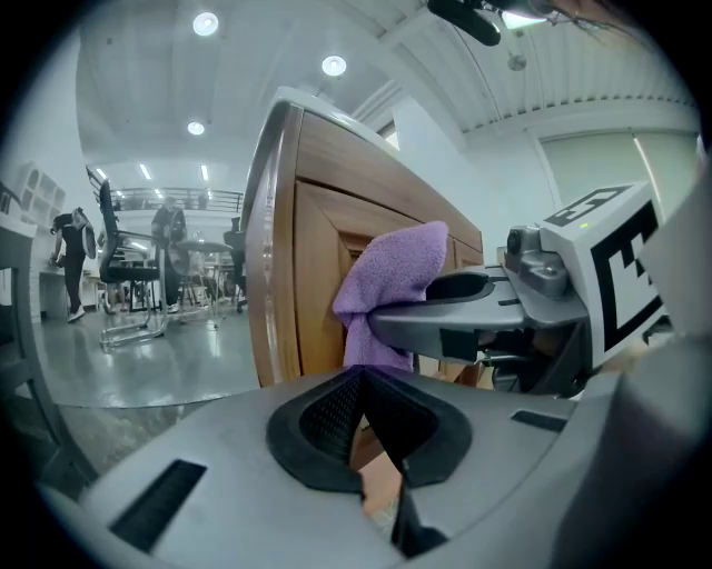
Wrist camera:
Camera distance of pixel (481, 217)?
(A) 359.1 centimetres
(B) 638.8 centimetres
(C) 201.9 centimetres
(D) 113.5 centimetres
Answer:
C
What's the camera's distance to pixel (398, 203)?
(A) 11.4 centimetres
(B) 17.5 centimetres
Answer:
B
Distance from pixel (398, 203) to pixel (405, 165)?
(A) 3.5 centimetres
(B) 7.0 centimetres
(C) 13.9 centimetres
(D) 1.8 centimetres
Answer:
B
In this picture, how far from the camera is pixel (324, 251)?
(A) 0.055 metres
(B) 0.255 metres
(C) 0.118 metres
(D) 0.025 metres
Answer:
C
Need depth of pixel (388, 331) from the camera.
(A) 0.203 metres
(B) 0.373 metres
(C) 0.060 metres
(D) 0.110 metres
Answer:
D
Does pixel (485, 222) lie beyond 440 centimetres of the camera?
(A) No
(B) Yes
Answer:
A
